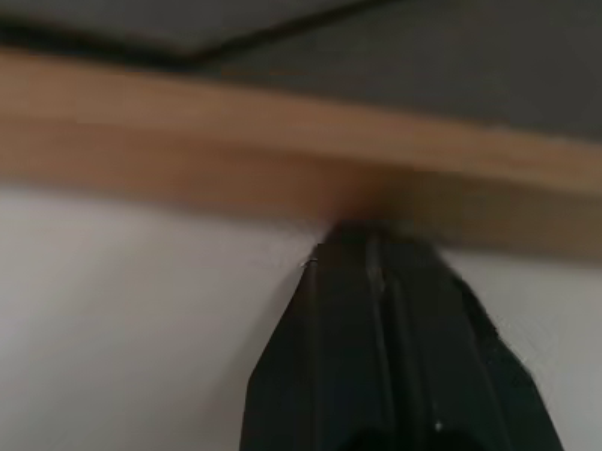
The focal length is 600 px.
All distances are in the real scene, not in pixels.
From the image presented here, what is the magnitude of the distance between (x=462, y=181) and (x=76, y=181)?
0.196 feet

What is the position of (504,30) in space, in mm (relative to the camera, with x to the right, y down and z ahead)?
(34, -33, 97)

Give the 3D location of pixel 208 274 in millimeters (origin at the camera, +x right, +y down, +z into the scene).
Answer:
(-15, 8, 98)

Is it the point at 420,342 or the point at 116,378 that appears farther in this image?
the point at 116,378

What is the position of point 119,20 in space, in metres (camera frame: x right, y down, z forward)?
(-0.025, -0.029, 0.082)

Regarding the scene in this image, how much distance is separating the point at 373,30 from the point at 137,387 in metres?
0.065

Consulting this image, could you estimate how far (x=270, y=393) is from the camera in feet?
0.207

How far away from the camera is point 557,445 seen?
0.195 ft

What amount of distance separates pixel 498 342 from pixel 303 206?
0.036m

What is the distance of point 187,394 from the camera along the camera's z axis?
9.0 centimetres

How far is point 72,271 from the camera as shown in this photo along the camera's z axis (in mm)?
97

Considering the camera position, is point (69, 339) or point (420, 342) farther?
point (69, 339)

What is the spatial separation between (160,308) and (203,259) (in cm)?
1.0

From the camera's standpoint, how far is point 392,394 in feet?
0.203

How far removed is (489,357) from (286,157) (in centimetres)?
3.7

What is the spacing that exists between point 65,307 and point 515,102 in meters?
0.077

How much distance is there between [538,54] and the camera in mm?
95

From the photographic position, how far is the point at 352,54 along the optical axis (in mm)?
89

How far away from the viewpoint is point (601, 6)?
0.105 metres

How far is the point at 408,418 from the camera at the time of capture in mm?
61

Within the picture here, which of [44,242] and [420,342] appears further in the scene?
[44,242]
